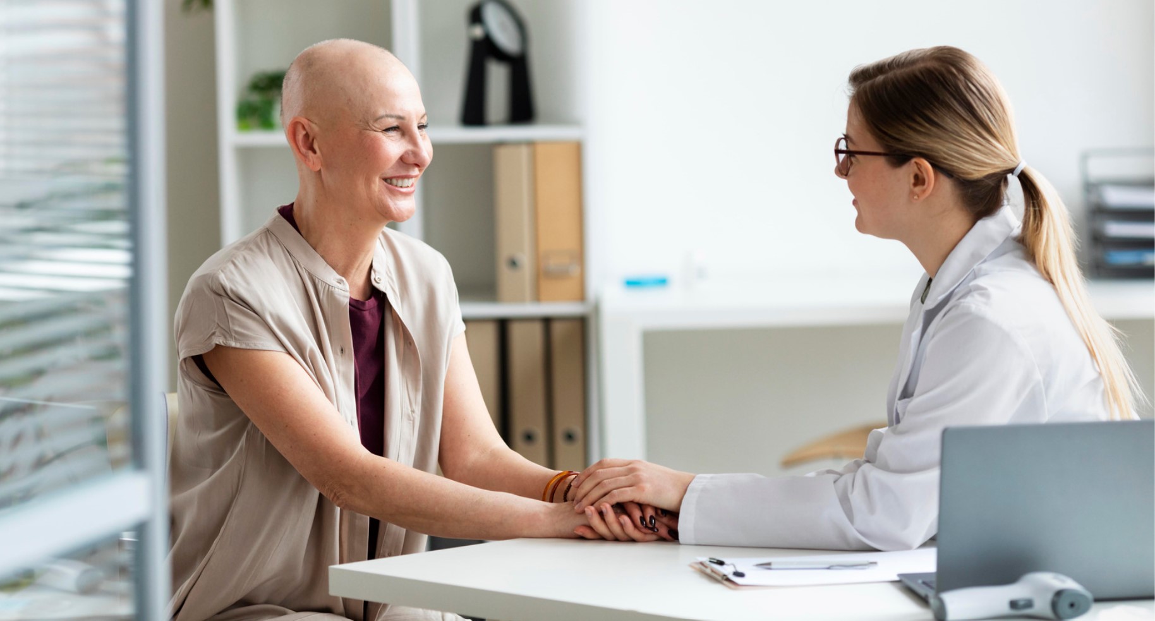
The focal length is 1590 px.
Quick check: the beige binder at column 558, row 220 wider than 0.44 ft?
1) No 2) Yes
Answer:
1
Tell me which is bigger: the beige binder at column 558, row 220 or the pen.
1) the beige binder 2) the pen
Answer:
1
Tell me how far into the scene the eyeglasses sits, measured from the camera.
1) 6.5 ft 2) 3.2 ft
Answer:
1
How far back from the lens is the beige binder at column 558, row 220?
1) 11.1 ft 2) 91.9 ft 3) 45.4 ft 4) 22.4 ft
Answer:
1
